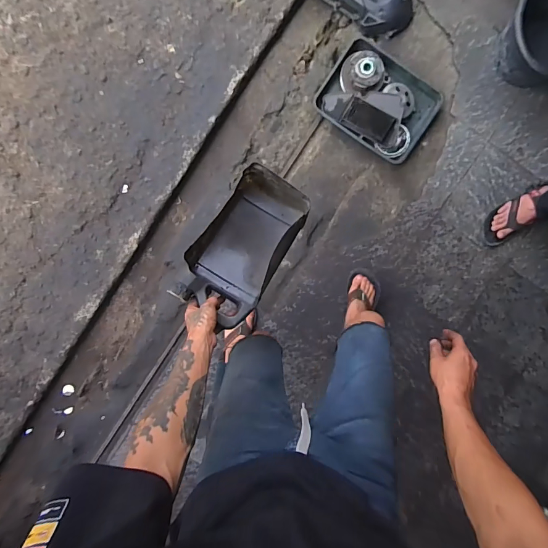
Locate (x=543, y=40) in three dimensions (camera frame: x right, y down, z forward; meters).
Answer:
(0.806, -0.697, 1.068)

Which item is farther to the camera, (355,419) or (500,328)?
(500,328)

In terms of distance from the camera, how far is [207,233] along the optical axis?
78.2 centimetres

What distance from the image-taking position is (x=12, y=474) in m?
1.29

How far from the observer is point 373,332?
689 millimetres

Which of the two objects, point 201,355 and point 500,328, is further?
point 500,328

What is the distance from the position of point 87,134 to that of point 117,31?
0.35m

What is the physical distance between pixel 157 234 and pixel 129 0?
74.8 centimetres

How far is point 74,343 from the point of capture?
1239 mm

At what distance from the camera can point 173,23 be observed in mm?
1155

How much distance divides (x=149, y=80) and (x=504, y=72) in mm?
1133

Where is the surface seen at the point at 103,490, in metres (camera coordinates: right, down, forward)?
(-0.167, 0.211, 0.349)

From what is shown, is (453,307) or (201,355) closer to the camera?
(201,355)

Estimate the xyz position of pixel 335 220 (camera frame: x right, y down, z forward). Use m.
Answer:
(0.208, -0.183, 1.211)

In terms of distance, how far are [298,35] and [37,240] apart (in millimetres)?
1115

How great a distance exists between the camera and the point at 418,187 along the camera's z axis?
1.19 m

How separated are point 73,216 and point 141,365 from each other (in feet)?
1.84

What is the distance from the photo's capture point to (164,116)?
3.887ft

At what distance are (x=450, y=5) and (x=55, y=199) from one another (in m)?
1.43

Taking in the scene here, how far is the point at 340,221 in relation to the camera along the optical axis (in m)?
1.20

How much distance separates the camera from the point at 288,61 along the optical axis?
1.22 m

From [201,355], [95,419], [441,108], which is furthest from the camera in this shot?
[95,419]

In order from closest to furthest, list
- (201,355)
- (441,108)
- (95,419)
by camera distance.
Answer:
(201,355) < (441,108) < (95,419)
